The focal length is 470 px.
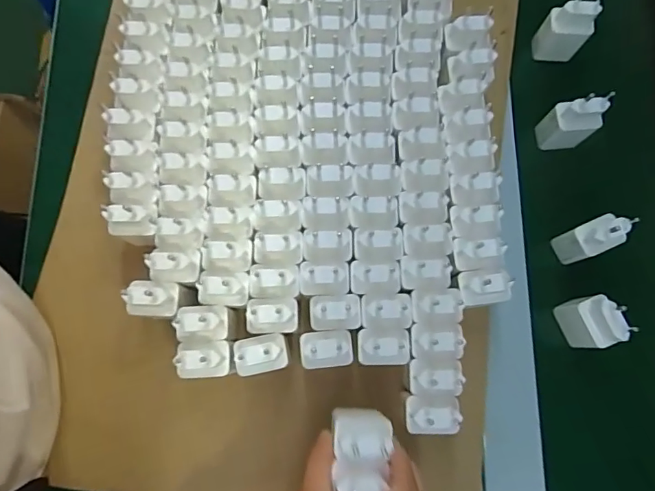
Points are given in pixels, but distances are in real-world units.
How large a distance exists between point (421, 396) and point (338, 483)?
0.091 meters

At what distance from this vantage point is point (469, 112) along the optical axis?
14.92 inches

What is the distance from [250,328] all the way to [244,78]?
211mm

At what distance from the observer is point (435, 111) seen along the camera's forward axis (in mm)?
385

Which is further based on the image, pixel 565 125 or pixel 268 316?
pixel 565 125

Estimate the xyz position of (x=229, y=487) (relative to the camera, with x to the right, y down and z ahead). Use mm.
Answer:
(-80, 198, 383)

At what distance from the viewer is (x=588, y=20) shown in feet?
1.413

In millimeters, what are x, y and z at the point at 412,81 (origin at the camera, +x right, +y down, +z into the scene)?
(71, -138, 392)

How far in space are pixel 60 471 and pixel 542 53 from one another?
0.582 meters

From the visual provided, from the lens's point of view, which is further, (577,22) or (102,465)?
(577,22)

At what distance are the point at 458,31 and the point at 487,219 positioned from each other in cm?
16.6

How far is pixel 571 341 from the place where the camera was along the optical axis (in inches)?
16.33

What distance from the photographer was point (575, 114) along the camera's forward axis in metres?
0.410

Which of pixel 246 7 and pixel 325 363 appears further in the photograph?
pixel 246 7

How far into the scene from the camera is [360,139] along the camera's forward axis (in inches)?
14.85

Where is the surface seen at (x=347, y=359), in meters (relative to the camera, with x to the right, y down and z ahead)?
(0.016, 0.088, 0.360)

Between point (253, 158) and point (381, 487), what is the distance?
26.5 centimetres

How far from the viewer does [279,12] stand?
40.1 cm

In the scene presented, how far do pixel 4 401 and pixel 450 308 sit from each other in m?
0.305

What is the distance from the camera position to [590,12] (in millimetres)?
423

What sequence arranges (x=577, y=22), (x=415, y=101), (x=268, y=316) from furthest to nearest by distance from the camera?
1. (x=577, y=22)
2. (x=415, y=101)
3. (x=268, y=316)

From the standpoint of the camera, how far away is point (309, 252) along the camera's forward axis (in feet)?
1.243

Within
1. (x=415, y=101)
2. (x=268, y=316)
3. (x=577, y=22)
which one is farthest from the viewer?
(x=577, y=22)
